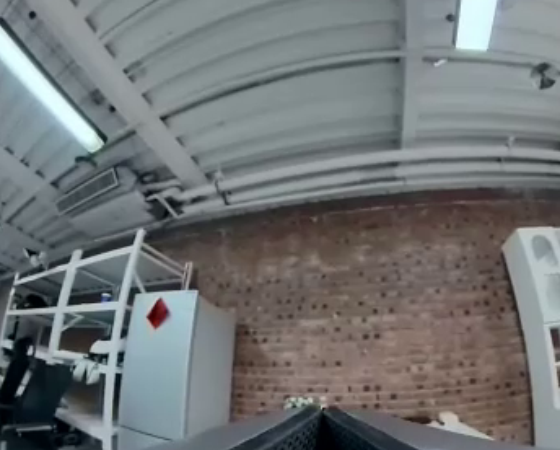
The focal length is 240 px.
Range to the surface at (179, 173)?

2.22 metres

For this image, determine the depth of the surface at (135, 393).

1.12 metres

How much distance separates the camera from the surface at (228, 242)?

2.27 metres

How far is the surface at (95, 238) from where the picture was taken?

2.91 metres

